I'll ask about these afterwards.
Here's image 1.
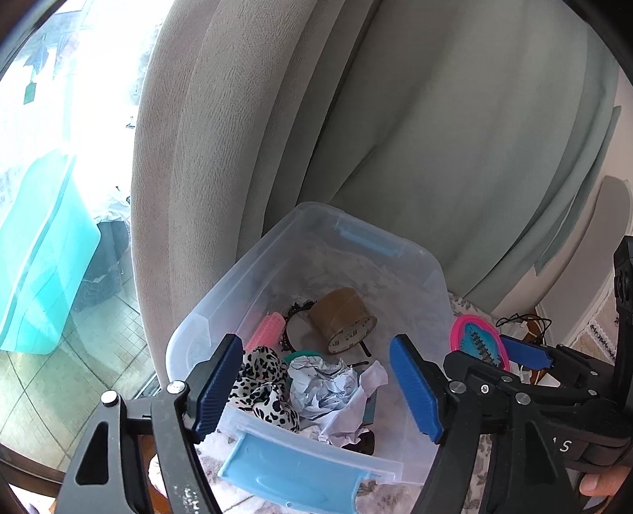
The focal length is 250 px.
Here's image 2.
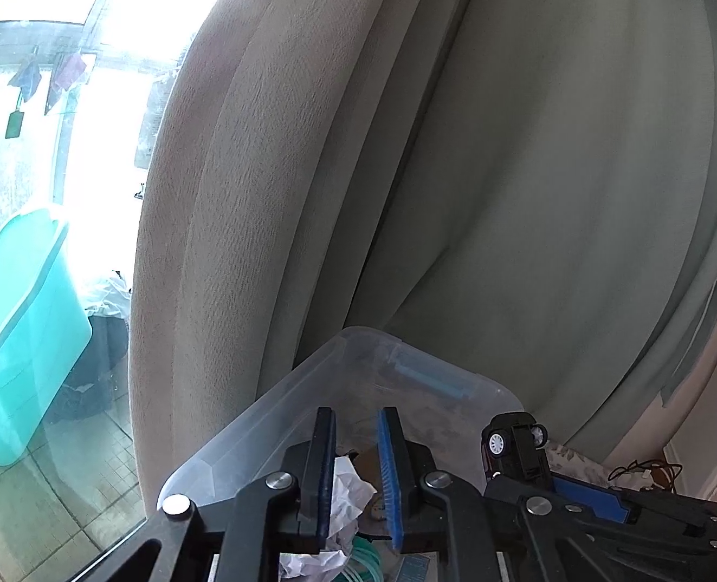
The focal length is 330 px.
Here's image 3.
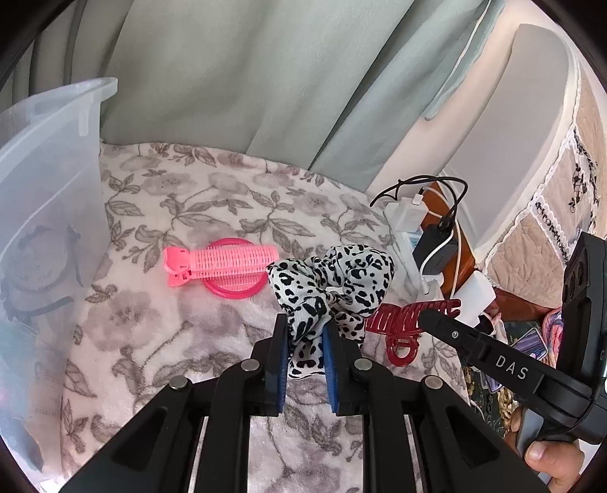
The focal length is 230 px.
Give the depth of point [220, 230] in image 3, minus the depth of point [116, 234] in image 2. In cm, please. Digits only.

-72.8

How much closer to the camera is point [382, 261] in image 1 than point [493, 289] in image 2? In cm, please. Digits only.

10.6

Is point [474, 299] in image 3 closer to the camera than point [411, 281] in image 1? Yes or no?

Yes

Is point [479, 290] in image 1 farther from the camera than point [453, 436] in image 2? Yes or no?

Yes

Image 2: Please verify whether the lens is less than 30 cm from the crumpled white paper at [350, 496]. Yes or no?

Yes

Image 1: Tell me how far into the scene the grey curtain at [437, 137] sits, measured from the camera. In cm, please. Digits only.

37.0

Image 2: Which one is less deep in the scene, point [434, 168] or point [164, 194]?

point [164, 194]

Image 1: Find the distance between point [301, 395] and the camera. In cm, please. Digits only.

17.4

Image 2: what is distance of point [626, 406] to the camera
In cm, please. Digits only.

42.3

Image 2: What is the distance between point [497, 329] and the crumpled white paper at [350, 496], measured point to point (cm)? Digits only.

38.6

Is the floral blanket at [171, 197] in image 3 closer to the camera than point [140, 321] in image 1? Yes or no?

Yes

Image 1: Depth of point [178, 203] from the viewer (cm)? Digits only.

15.9

